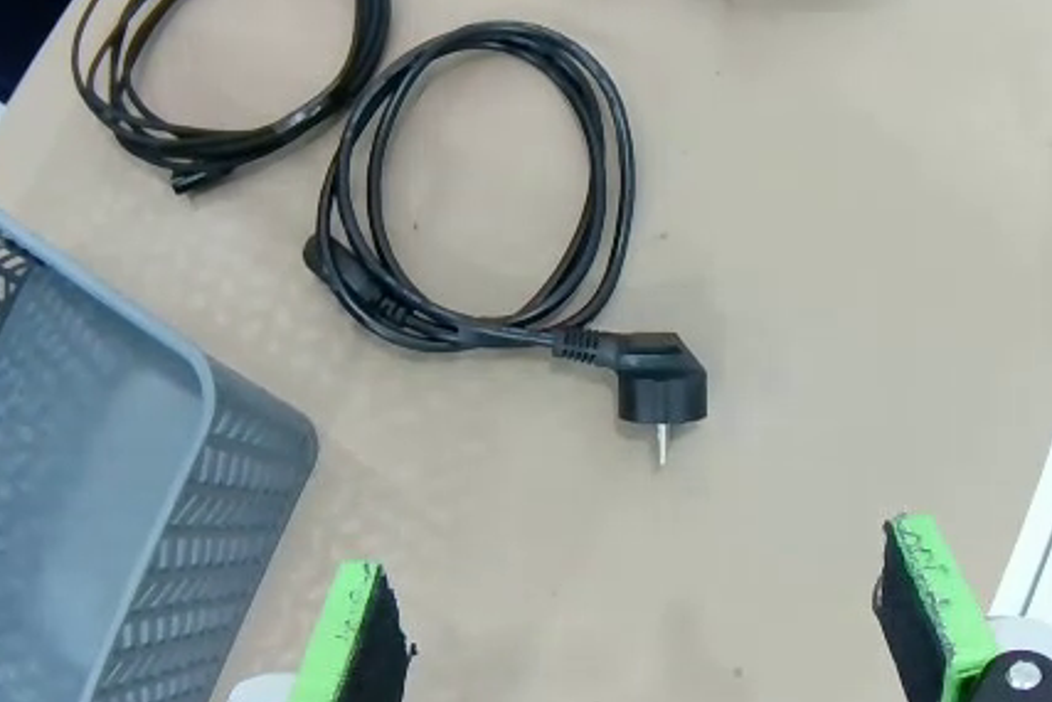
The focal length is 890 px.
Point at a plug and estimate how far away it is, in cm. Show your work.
Location: (659, 373)
Edges: (616, 394), (678, 335)
Apparent size = √((678 − 616)² + (394 − 335)²) = 86 px
Physical size ≈ 3.7 cm
Depth = focal length × physical size / apparent size = 890 × 3.7 / 86 = 38.3 cm
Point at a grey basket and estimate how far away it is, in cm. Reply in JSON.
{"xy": [75, 488], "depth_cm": 37.3}
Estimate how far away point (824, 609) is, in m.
0.365
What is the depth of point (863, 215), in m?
0.411
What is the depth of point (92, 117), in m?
0.431
